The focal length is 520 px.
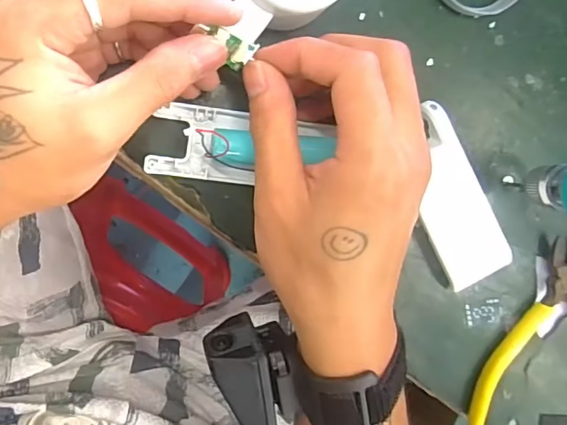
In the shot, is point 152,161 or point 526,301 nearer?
point 152,161

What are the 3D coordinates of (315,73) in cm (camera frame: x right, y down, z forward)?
(1.3, -6.2, 22.1)

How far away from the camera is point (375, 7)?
0.288m

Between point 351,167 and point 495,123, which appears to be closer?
point 351,167

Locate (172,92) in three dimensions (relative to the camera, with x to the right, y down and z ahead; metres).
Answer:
(-0.048, -0.052, 0.213)

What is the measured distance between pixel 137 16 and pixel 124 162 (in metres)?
0.095

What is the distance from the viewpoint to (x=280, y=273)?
9.49 inches

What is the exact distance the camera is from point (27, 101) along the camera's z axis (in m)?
0.186

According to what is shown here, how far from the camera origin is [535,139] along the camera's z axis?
320 mm

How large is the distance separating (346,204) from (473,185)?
11.8cm

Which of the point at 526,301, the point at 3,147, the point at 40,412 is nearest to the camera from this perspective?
the point at 3,147

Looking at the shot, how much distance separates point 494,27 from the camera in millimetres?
305

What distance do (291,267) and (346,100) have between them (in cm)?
7.8

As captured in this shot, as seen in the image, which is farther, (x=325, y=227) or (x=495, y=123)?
(x=495, y=123)

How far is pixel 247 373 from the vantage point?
0.864 feet

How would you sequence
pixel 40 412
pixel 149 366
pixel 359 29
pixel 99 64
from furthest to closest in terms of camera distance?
pixel 149 366 > pixel 40 412 > pixel 359 29 > pixel 99 64

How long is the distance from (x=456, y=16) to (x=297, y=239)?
0.564 ft

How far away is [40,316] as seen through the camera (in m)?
0.405

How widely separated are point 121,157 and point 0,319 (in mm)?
197

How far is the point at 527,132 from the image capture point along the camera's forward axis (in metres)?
0.319

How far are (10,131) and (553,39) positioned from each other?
303 millimetres

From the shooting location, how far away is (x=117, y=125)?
205mm

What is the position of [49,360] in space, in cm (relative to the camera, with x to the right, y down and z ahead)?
(-19.5, 11.9, 42.9)
